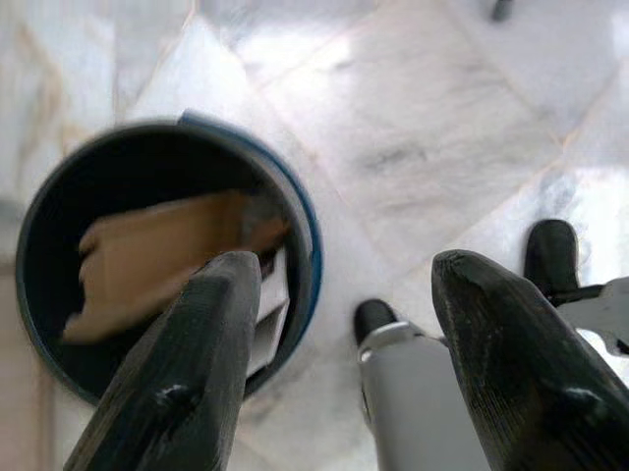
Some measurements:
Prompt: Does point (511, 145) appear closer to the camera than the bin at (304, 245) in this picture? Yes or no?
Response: No.

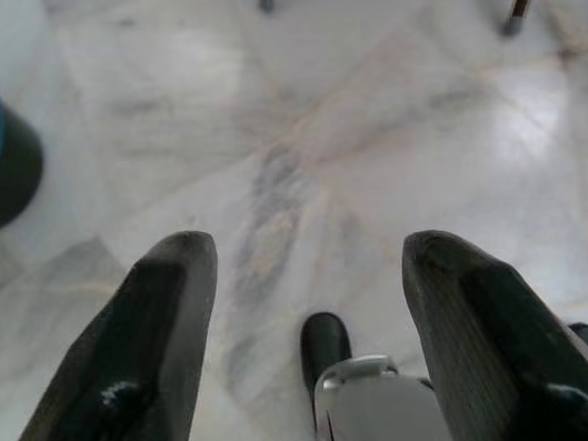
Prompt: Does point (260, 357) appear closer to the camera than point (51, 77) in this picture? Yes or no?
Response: Yes.

